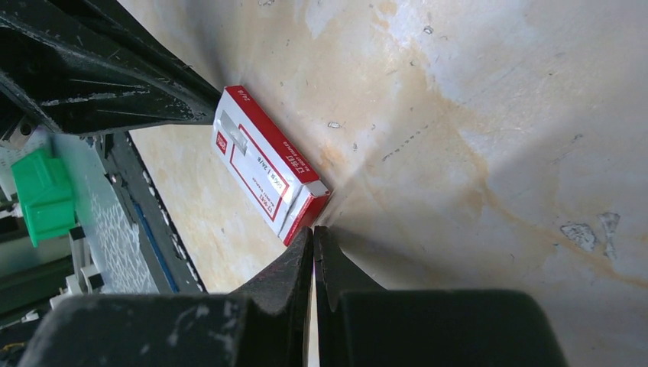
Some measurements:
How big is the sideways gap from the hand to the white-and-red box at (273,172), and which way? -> left by 18mm
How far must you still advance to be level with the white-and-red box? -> 18mm
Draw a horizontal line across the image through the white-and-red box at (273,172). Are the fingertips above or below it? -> below
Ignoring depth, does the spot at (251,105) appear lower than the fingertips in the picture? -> no
